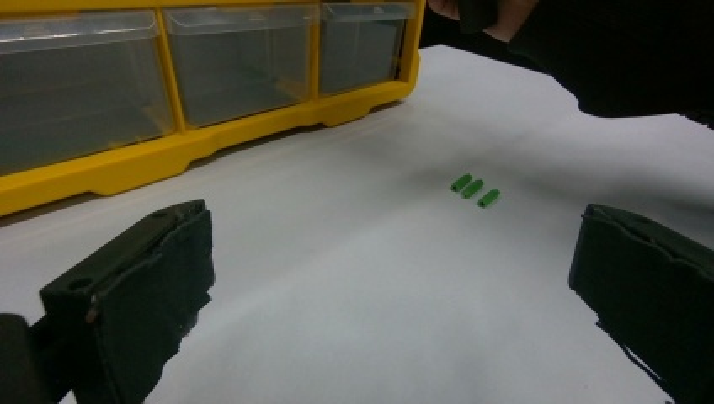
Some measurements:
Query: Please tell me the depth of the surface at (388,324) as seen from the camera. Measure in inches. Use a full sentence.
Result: The camera depth at the surface at (388,324) is 6.9 inches.
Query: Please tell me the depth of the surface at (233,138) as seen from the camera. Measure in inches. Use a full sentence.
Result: The camera depth at the surface at (233,138) is 11.2 inches.
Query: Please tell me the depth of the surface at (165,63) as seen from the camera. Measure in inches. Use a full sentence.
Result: The camera depth at the surface at (165,63) is 9.1 inches.
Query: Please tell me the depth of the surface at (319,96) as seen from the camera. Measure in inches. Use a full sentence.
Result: The camera depth at the surface at (319,96) is 13.2 inches.
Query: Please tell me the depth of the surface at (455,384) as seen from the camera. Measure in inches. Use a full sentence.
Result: The camera depth at the surface at (455,384) is 6.1 inches.
